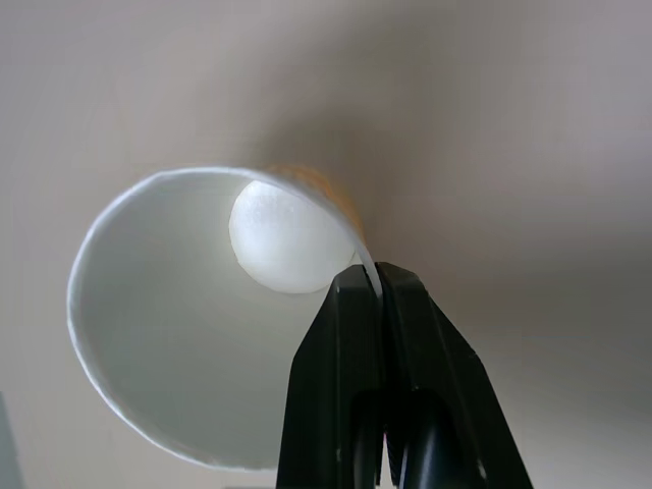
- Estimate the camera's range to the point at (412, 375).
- 62 millimetres
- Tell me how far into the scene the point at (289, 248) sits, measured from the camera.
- 155 millimetres
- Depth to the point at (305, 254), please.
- 156 millimetres
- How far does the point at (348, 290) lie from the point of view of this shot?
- 77 millimetres
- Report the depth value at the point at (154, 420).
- 85 millimetres
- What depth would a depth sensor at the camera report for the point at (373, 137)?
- 160 millimetres
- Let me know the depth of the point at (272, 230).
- 154 millimetres
